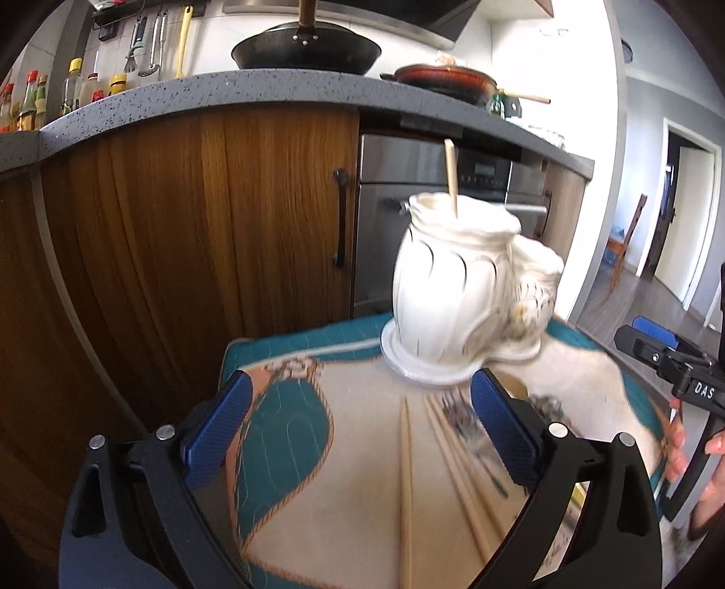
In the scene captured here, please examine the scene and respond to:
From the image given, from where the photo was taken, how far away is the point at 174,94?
189 mm

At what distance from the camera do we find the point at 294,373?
0.233 meters

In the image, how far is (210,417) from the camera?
0.072 m

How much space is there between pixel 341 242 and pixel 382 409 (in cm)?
25.7

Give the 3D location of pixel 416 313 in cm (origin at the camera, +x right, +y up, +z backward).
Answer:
(3.9, -1.3, -19.9)

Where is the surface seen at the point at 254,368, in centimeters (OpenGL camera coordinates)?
(-9.9, -6.7, -23.7)

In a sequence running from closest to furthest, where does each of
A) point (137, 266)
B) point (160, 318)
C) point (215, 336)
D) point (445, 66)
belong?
point (137, 266)
point (160, 318)
point (215, 336)
point (445, 66)

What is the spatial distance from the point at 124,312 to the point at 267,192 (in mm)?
272

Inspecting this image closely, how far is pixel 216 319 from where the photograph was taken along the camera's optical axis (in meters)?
0.377

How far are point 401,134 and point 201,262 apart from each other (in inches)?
14.38

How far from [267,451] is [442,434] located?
132 mm

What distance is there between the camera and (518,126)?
0.444 m

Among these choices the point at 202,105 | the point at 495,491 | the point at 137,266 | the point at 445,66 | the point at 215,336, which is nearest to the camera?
the point at 495,491

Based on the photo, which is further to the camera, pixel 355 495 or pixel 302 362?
pixel 302 362

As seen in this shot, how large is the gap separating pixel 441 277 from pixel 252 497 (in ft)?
0.633

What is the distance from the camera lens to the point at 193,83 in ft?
0.636

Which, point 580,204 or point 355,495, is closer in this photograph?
point 355,495

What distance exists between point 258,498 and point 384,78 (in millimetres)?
996

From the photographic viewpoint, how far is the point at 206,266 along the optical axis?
0.334 meters

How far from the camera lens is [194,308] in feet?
1.151

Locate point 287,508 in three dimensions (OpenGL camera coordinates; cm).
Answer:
(-4.7, -13.5, -13.4)

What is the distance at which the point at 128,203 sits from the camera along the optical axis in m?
0.239

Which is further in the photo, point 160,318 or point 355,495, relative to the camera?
point 160,318
